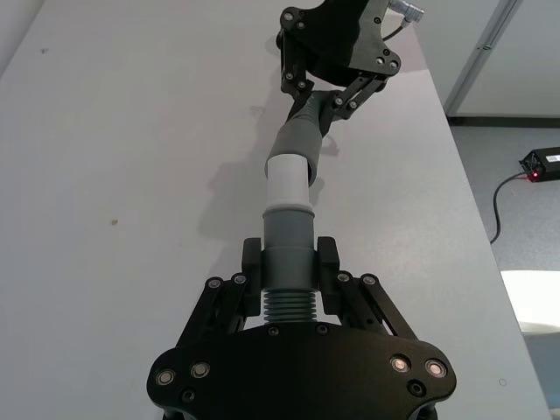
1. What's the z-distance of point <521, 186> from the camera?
Close to 1343 millimeters.
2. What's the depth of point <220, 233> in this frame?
I'd estimate 293 millimeters.
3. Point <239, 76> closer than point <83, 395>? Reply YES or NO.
NO.
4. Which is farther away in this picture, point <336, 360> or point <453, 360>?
It's point <453, 360>.
